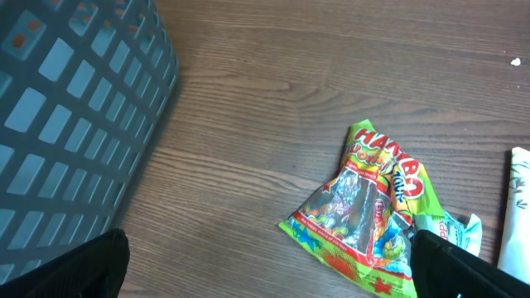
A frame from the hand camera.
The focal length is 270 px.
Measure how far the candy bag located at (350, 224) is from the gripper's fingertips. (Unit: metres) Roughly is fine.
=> ~0.20 metres
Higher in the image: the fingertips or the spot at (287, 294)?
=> the fingertips
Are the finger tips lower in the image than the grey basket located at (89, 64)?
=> yes
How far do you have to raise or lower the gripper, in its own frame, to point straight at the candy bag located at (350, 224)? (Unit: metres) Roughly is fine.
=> down by 0.11 metres
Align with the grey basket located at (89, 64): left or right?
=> left
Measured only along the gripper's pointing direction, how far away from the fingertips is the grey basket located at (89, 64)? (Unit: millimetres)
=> ~133 millimetres
